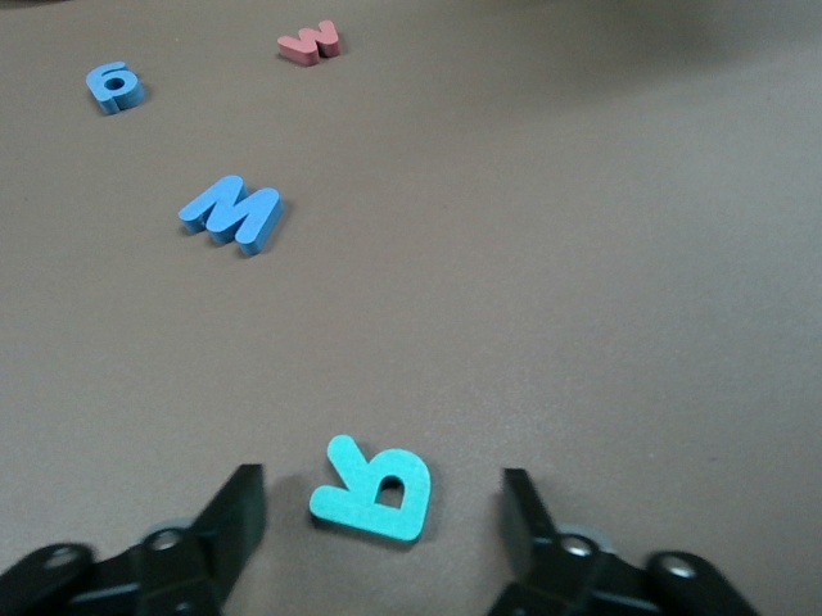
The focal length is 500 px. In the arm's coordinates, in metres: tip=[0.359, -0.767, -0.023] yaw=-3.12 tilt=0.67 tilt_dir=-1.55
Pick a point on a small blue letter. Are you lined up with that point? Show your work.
Small blue letter: pixel (116, 86)
Going straight down, the gripper lands at: (383, 501)
Offset right in the picture ~ -0.146 m
Offset up in the picture ~ 0.211 m
Picture right, in the arm's axes = (cos(yaw), sin(yaw)) = (cos(-3.12), sin(-3.12)) = (-1.000, -0.022)
Picture up, in the arm's axes = (-sin(yaw), cos(yaw)) = (0.022, -1.000)
Move = offset right * picture right + offset up * picture up = -0.146 * (-1.000, -0.022) + 0.211 * (0.022, -1.000) = (0.151, -0.208) m
New position = tip + move = (0.359, -0.767) + (0.151, -0.208) = (0.510, -0.975) m
Distance to move = sqrt(0.151**2 + (-0.208)**2) = 0.257 m
Lined up (within 0.02 m)? 0.257 >= 0.02, so no
